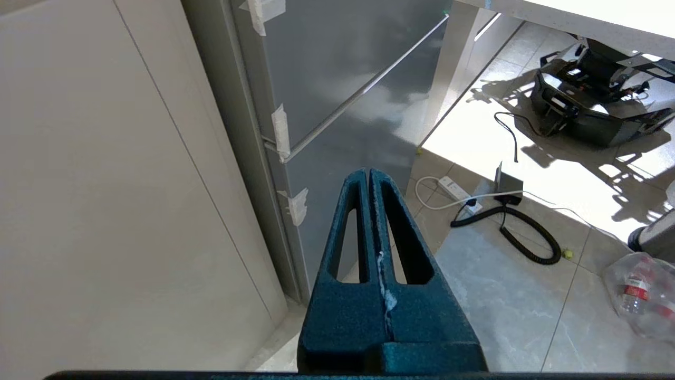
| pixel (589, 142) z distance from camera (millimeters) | 1587 |
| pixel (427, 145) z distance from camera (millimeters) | 1616 |
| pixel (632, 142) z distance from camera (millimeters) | 1618 |
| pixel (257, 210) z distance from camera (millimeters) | 662 |
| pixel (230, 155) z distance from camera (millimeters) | 518 |
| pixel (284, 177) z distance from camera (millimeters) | 536 |
